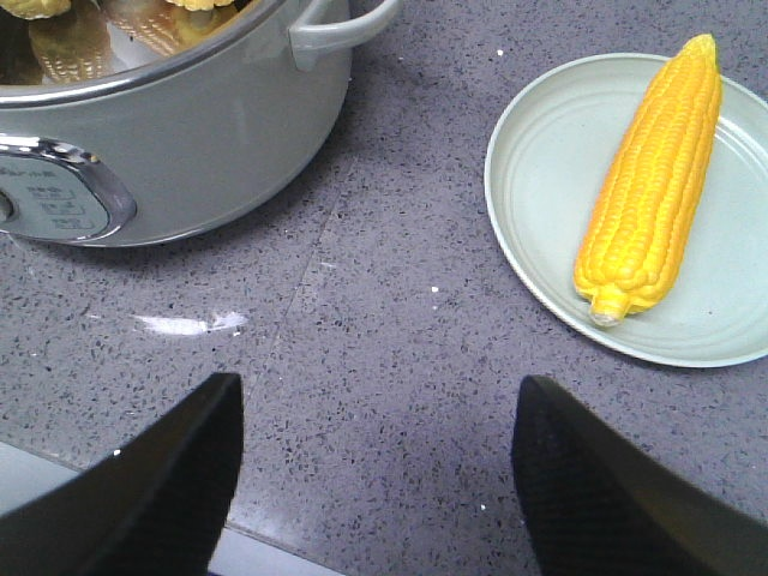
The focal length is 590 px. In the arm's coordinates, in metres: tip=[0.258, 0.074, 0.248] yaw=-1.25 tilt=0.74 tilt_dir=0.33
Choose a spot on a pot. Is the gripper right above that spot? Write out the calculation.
Pot: at (148, 150)
Where the gripper would land: (376, 467)
Gap right in the image ≈ -0.097 m
Gap up in the image ≈ 0.118 m
Image right, in the arm's axes = (cos(yaw), sin(yaw)) = (cos(-1.25), sin(-1.25)) = (0.315, -0.949)
Image up, in the arm's axes = (-sin(yaw), cos(yaw)) = (0.949, 0.315)
Move = gap right × image right + gap up × image up = -0.097 × (0.315, -0.949) + 0.118 × (0.949, 0.315) = (0.081, 0.129) m
Target = tip + move = (0.258, 0.074) + (0.081, 0.129) = (0.339, 0.203) m
Distance to move = √(0.081² + 0.129²) = 0.152 m
Lined up (within 0.02 m)? 0.152 ≥ 0.02, so no
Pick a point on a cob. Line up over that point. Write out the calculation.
Cob: at (630, 252)
Where the gripper would land: (376, 467)
Gap right in the image ≈ 0.123 m
Gap up in the image ≈ 0.099 m
Image right, in the arm's axes = (cos(yaw), sin(yaw)) = (cos(-1.25), sin(-1.25)) = (0.315, -0.949)
Image up, in the arm's axes = (-sin(yaw), cos(yaw)) = (0.949, 0.315)
Move = gap right × image right + gap up × image up = 0.123 × (0.315, -0.949) + 0.099 × (0.949, 0.315) = (0.133, -0.086) m
Target = tip + move = (0.258, 0.074) + (0.133, -0.086) = (0.391, -0.012) m
Distance to move = √(0.133² + (-0.086)²) = 0.158 m
Lined up before the move (within 0.02 m)? 0.158 ≥ 0.02, so no
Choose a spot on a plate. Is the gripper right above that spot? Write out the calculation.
Plate: at (553, 144)
Where the gripper would land: (376, 467)
Gap right in the image ≈ 0.106 m
Gap up in the image ≈ 0.190 m
Image right, in the arm's axes = (cos(yaw), sin(yaw)) = (cos(-1.25), sin(-1.25)) = (0.315, -0.949)
Image up, in the arm's axes = (-sin(yaw), cos(yaw)) = (0.949, 0.315)
Move = gap right × image right + gap up × image up = 0.106 × (0.315, -0.949) + 0.190 × (0.949, 0.315) = (0.214, -0.041) m
Target = tip + move = (0.258, 0.074) + (0.214, -0.041) = (0.472, 0.033) m
Distance to move = √(0.214² + (-0.041)²) = 0.218 m
Lined up (within 0.02 m)? 0.218 ≥ 0.02, so no
